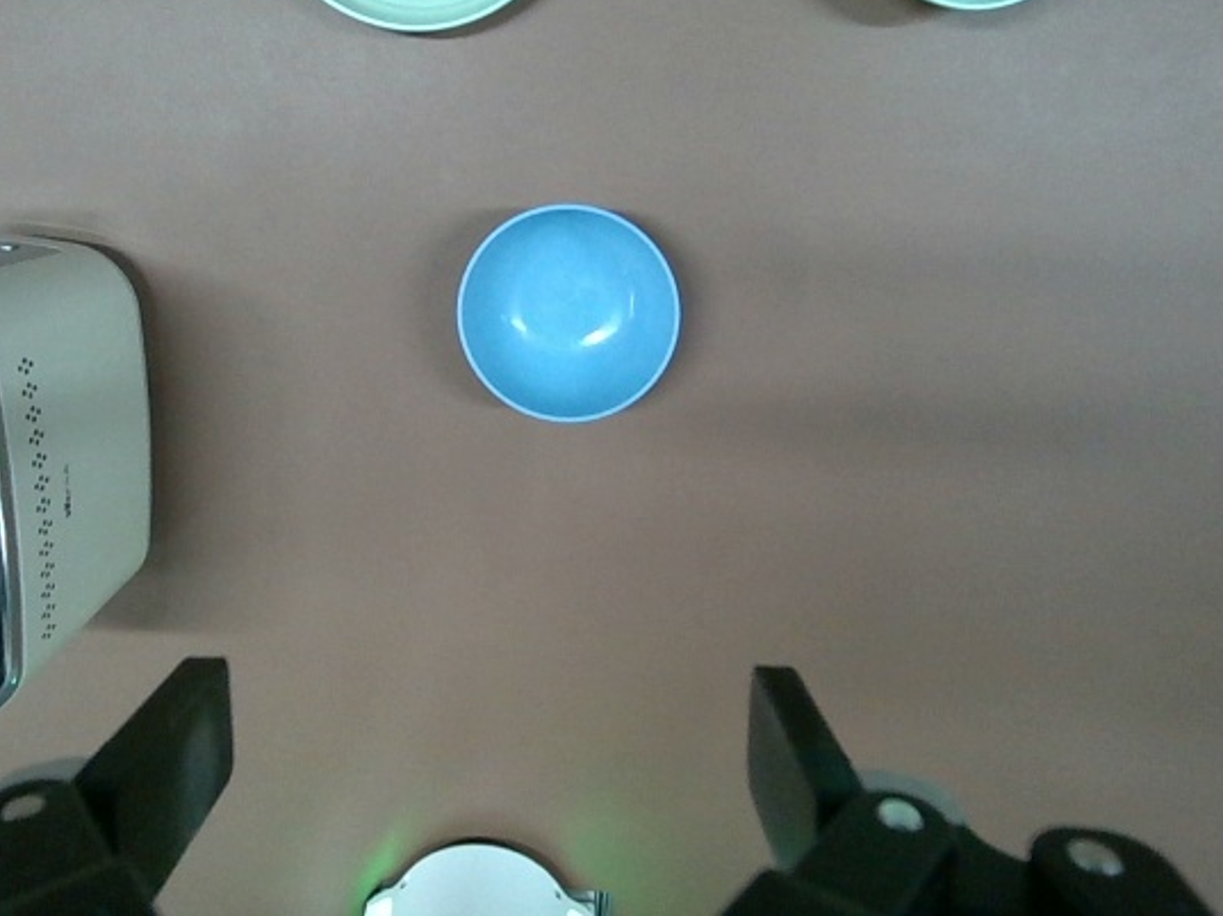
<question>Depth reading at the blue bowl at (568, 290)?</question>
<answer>Maybe 58.0 cm.</answer>
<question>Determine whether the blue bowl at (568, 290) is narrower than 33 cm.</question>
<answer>Yes.</answer>
